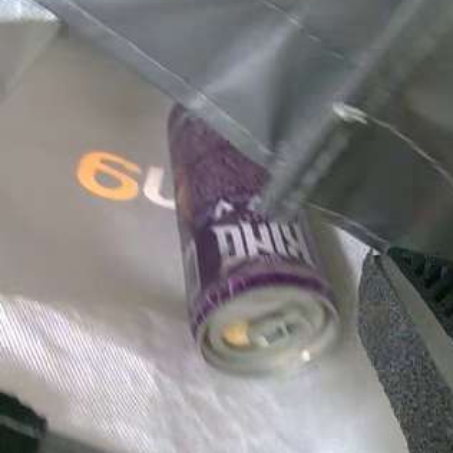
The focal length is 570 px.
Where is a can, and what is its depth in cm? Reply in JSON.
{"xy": [241, 224], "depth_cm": 23.8}
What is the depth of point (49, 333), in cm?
19.7
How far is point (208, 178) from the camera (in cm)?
26.7
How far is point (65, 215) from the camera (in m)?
0.272
